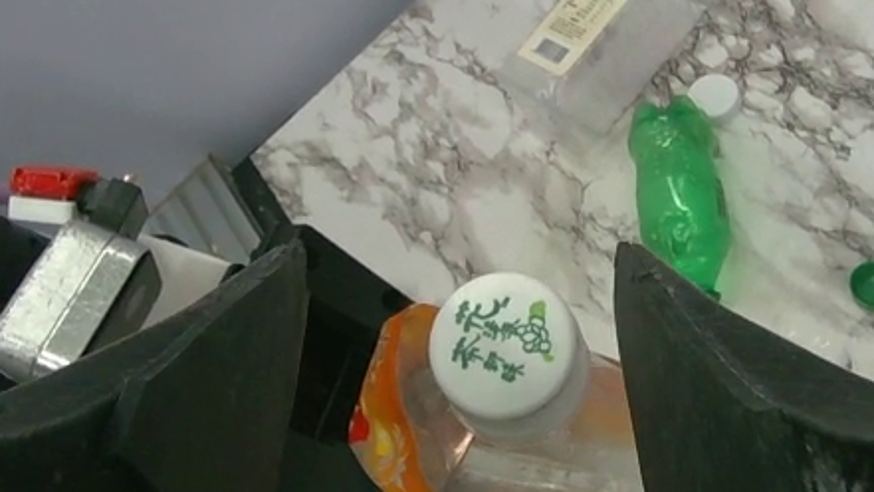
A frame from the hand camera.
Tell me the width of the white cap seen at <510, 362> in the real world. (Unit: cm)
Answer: Maybe 2.9 centimetres.
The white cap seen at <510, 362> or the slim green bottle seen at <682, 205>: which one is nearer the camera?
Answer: I'd say the white cap.
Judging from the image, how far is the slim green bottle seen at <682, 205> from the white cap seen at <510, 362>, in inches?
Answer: About 15.2 inches.
